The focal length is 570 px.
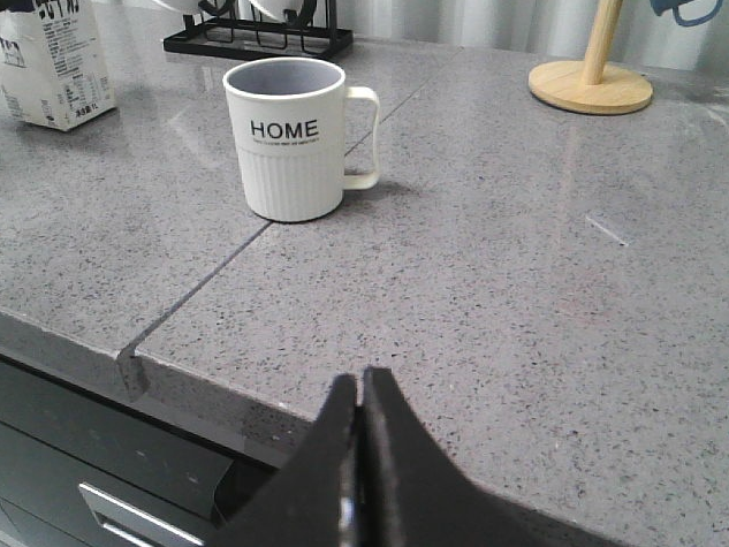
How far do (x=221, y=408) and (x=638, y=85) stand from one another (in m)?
0.538

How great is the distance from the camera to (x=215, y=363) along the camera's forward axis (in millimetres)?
307

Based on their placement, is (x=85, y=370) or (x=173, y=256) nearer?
(x=85, y=370)

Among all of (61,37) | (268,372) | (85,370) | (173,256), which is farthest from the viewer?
(61,37)

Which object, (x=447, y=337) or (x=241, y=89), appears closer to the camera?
(x=447, y=337)

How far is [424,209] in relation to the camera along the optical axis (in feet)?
1.411

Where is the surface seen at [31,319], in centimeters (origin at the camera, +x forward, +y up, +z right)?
(33.5, -2.7, -19.6)

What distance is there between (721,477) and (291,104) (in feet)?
0.980

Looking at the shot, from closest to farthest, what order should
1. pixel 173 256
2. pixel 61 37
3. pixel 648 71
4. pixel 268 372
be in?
pixel 268 372 < pixel 173 256 < pixel 61 37 < pixel 648 71

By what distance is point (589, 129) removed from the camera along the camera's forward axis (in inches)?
21.33

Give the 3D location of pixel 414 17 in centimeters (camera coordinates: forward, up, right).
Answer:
(78.3, 35.4, 6.9)

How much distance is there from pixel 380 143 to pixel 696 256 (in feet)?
0.892

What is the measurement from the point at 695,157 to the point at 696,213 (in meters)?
0.101

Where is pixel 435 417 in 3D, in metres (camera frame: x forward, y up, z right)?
(0.278, -0.070, 0.035)

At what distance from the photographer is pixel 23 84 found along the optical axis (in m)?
0.519

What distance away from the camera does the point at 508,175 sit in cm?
47.0

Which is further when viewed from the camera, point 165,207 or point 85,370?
point 165,207

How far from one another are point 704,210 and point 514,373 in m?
0.237

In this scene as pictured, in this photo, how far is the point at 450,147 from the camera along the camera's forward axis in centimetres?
51.2

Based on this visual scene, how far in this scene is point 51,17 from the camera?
0.493 m

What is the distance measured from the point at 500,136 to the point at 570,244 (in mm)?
177

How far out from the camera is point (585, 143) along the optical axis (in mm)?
517

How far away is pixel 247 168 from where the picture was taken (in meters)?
0.399
